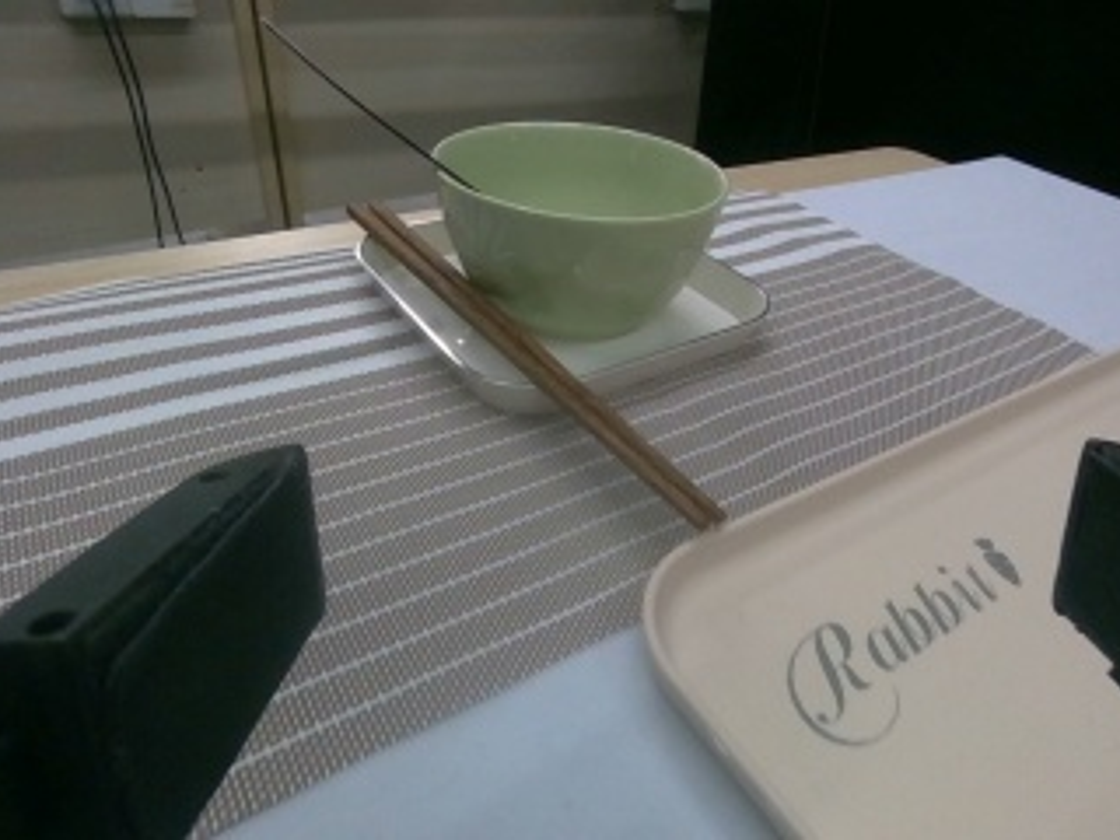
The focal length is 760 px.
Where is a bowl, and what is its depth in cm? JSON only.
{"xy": [579, 222], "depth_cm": 26.5}
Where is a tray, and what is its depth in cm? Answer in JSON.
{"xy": [908, 715], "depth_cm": 19.3}
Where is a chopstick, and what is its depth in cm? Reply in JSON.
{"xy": [439, 274], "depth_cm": 32.0}
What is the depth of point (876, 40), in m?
1.404
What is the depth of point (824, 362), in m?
0.339
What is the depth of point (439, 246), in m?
0.376
